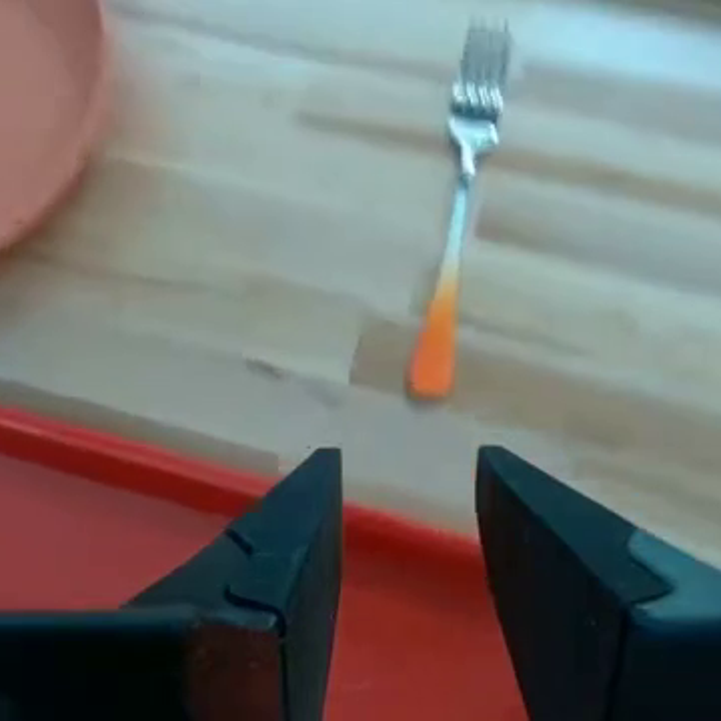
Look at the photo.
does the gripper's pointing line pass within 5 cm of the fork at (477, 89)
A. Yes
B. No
B.
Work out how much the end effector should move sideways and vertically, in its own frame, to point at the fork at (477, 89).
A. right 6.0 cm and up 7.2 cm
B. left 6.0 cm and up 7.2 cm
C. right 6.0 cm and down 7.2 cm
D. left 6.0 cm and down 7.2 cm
A.
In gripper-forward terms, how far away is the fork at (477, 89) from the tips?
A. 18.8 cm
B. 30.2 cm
B.
